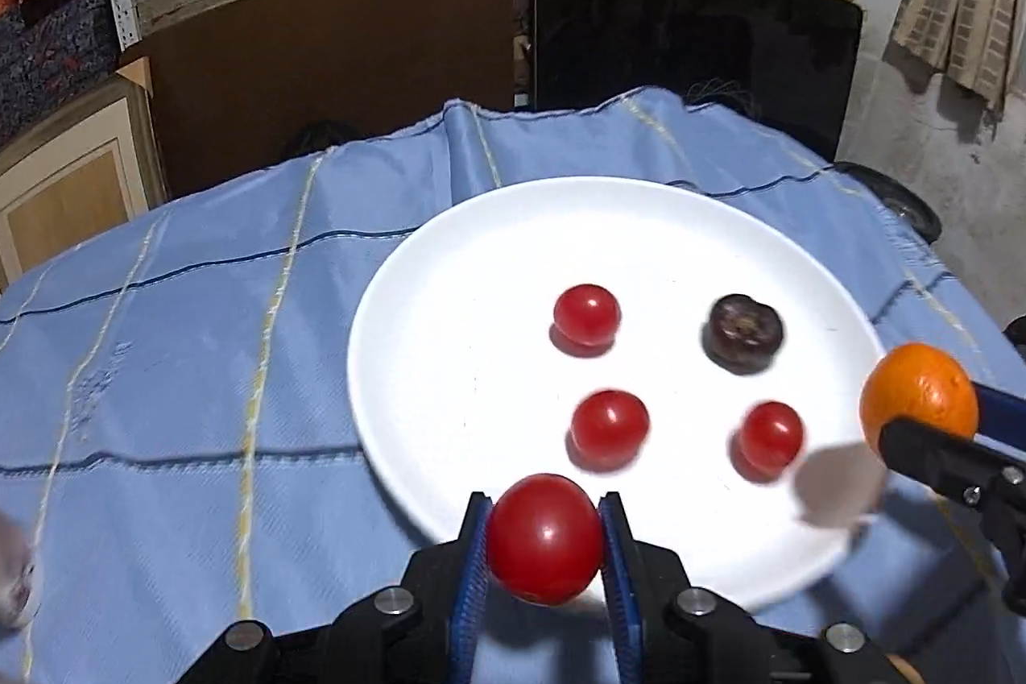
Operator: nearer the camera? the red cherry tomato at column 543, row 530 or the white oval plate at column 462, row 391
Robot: the red cherry tomato
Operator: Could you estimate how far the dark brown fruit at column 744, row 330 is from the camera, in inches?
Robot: approx. 8.9in
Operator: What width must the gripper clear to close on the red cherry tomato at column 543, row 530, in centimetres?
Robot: approx. 2.8cm
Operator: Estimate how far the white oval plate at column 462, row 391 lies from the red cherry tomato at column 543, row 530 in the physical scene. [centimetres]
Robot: approx. 12.7cm
